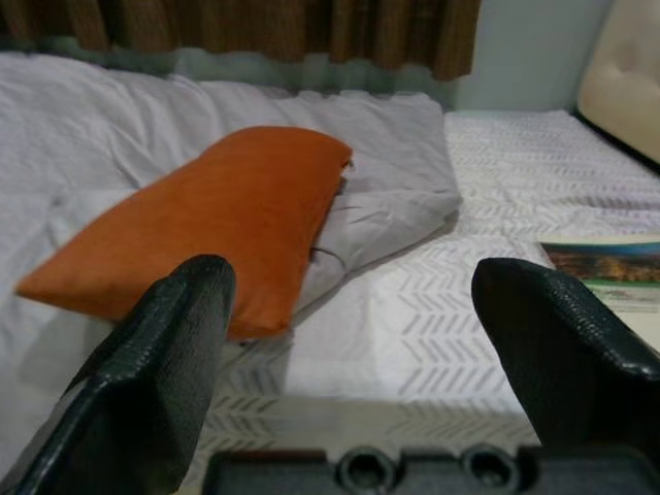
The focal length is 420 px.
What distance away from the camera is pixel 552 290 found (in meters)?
0.08

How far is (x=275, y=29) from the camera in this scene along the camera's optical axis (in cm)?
97.2

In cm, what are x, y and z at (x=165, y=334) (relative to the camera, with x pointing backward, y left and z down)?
(-6.5, 2.6, 1.4)

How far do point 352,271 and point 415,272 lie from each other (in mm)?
88

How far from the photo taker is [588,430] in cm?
6.5

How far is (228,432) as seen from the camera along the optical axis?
45.0cm

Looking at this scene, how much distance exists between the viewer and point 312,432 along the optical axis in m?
0.45

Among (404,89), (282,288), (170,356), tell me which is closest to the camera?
(170,356)

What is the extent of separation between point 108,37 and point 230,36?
0.31 meters

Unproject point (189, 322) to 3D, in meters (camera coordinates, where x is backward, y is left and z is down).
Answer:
(-0.072, 0.024, 0.013)

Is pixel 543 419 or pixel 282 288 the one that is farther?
pixel 282 288

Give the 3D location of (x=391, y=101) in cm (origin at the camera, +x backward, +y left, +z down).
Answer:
(-108.6, -15.9, -37.2)

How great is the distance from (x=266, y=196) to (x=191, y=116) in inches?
24.87

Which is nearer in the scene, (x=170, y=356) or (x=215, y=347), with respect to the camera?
(x=170, y=356)

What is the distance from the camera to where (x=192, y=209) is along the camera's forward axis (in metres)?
0.38

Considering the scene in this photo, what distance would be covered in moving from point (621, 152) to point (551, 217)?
0.42 meters

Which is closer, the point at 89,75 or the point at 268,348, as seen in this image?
the point at 268,348

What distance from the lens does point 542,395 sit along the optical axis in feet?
0.25

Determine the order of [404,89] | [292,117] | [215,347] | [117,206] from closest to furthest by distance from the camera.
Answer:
[215,347]
[117,206]
[292,117]
[404,89]

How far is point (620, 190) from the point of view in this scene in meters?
0.80

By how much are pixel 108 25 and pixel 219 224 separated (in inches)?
39.33

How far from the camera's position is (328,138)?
26.50 inches
